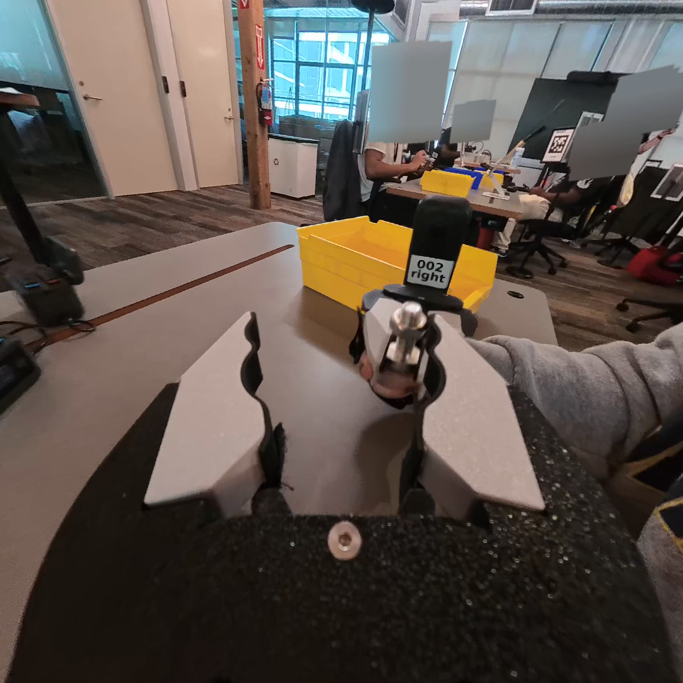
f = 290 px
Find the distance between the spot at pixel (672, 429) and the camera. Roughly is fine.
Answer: 25 centimetres
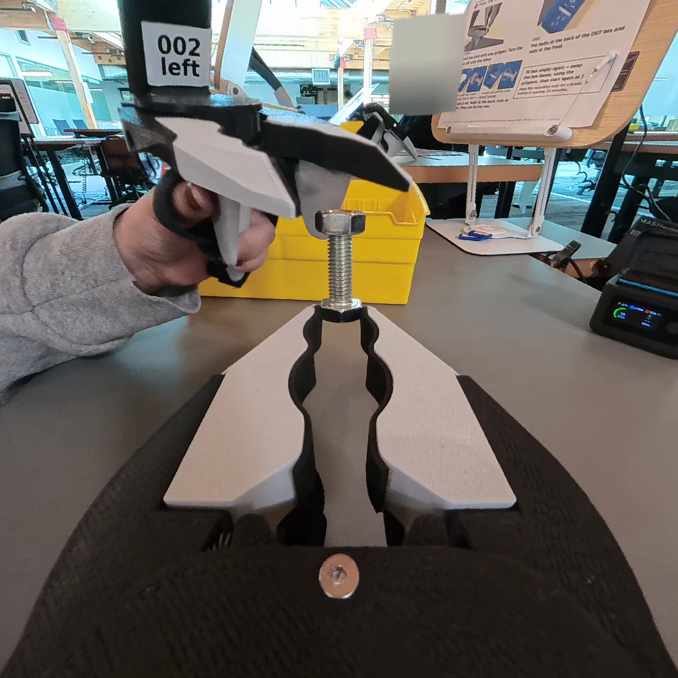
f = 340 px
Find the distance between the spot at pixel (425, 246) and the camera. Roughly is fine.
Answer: 58 centimetres
